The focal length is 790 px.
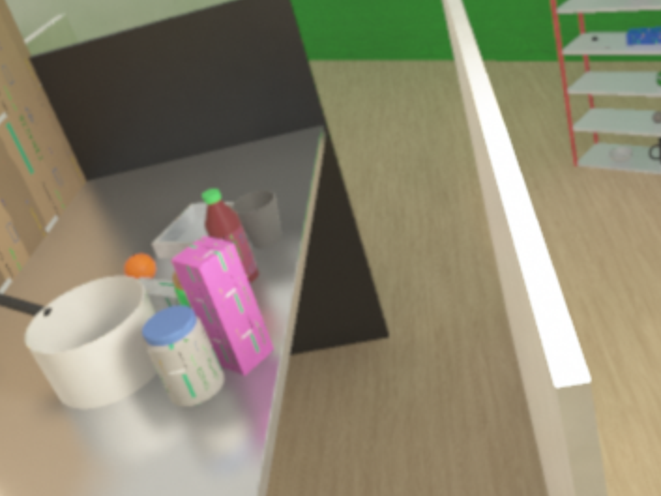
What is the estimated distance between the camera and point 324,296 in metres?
2.271

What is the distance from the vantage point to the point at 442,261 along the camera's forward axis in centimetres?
260.6

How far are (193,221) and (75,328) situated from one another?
0.424 m

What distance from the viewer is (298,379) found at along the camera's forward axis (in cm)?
228.6

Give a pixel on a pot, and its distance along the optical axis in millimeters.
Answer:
(81,322), 1357 millimeters

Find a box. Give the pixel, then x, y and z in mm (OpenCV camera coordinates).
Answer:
(223, 304), at (-155, 81, 1137)

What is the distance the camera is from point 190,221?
1.689 metres

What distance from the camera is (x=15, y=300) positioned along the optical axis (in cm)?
133.1

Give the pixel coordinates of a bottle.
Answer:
(229, 231)

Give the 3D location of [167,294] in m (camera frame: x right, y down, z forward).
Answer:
(-0.289, 0.083, 1.385)

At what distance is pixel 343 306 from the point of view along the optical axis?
2.284m

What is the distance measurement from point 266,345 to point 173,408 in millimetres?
168

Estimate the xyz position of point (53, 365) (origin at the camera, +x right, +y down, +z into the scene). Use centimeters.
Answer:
(-42.2, 17.9, 119.2)

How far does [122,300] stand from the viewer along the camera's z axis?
1.354m

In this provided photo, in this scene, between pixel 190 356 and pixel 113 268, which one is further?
pixel 113 268

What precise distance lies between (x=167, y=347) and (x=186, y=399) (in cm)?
9.5

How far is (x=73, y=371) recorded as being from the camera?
1189 millimetres

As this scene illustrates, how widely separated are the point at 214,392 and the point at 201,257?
20.4 cm
